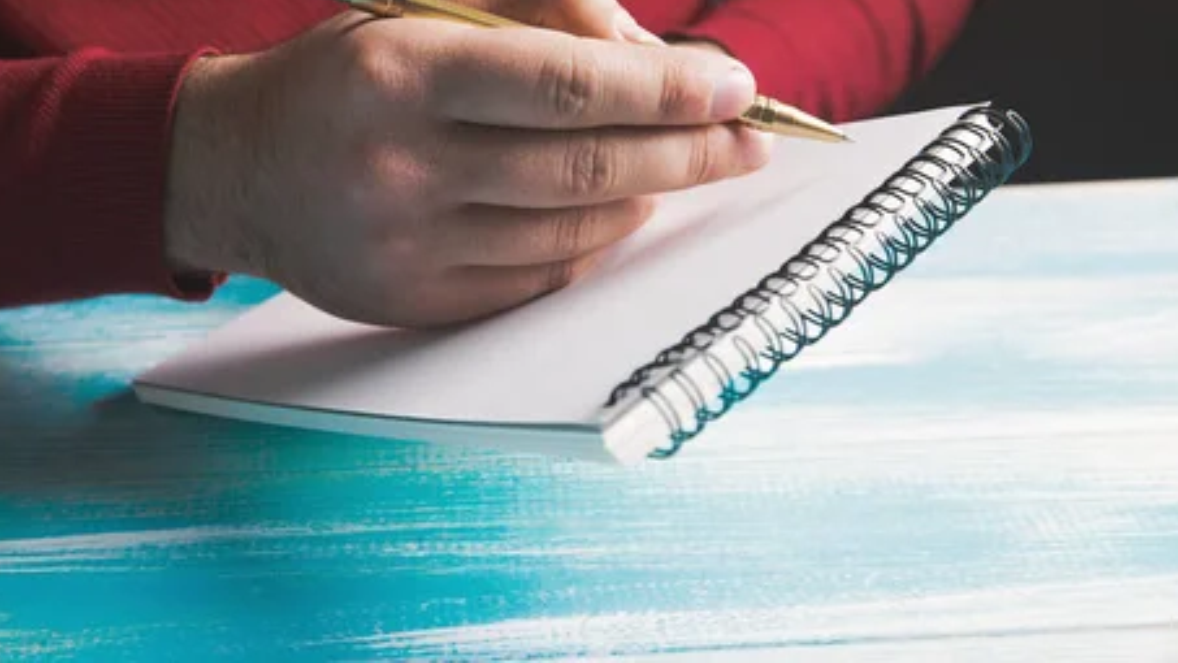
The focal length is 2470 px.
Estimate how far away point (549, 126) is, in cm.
57.1
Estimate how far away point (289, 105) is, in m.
0.594
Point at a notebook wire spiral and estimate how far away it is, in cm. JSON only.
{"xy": [817, 284], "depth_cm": 56.1}
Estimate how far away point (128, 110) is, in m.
0.631
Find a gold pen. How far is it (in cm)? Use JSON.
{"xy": [453, 11], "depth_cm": 60.3}
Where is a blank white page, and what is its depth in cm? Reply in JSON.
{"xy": [560, 326], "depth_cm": 58.4}
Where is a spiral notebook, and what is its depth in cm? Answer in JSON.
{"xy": [628, 310], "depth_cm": 57.9}
